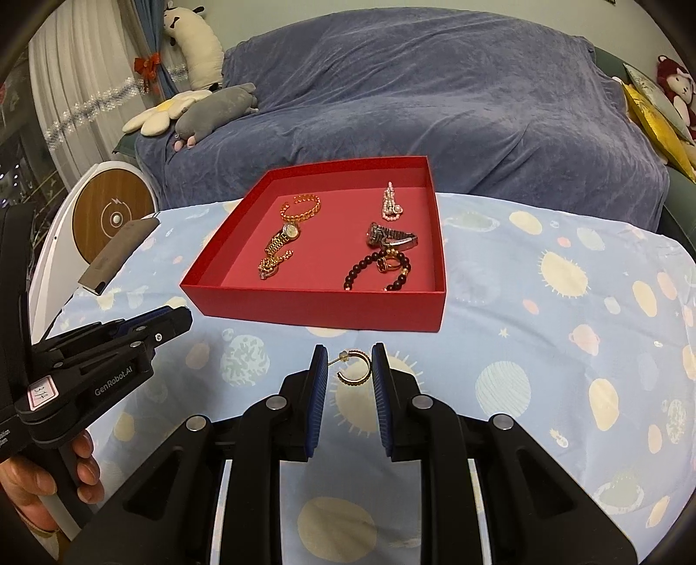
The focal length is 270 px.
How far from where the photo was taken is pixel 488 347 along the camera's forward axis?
188 mm

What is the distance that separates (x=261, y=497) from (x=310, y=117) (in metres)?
0.986

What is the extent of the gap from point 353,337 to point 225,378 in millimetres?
118

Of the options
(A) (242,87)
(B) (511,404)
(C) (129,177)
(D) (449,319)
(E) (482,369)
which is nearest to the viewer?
(B) (511,404)

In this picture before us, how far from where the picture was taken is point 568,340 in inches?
6.74

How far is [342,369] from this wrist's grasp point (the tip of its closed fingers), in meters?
0.077

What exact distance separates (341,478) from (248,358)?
12.9 cm

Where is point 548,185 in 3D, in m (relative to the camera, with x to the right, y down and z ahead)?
(0.578, -0.280, 0.579)

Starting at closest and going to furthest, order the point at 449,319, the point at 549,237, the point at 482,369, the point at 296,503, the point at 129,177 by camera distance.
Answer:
the point at 296,503
the point at 482,369
the point at 449,319
the point at 549,237
the point at 129,177

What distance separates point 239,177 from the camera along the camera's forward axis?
0.864 metres

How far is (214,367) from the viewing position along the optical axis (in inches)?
8.44

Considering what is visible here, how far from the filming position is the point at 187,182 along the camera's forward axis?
92.4 centimetres

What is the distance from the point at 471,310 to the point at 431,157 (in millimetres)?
597

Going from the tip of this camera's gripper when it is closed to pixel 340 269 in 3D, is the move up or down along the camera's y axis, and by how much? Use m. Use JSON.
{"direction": "up", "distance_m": 0.049}

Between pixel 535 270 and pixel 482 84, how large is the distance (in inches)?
38.06

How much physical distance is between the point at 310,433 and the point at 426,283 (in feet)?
0.636

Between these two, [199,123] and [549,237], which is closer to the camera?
[549,237]

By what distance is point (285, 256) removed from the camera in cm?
30.0

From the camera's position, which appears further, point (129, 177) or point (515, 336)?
point (129, 177)

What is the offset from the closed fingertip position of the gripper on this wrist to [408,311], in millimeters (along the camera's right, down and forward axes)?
(42, -15, 60)

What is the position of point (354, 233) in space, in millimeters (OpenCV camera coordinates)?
(7, -57, 309)

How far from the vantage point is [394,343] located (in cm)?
20.6

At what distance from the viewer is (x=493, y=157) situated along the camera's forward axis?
23.79 inches

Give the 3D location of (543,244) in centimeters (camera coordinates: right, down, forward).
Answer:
(22.7, -4.3, 25.1)

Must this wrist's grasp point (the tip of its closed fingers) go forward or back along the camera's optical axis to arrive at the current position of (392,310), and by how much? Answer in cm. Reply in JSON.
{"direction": "forward", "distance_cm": 6.2}

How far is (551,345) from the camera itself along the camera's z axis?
0.569 ft

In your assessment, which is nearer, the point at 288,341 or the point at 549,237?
the point at 288,341
